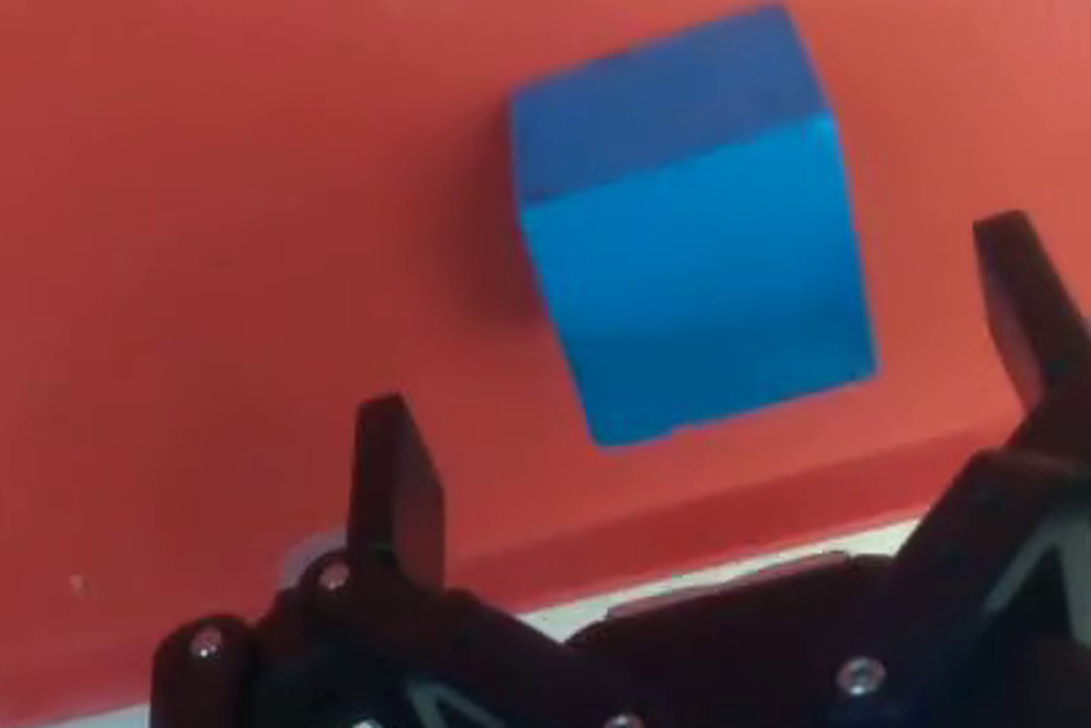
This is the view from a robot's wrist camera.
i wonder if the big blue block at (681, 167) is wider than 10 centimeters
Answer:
nope
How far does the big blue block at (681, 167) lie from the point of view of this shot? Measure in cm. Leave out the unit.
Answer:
23.8
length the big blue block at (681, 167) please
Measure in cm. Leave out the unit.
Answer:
6.5
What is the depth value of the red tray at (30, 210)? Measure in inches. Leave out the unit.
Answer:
12.1
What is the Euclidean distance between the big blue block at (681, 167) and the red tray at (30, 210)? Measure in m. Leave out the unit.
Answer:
0.132
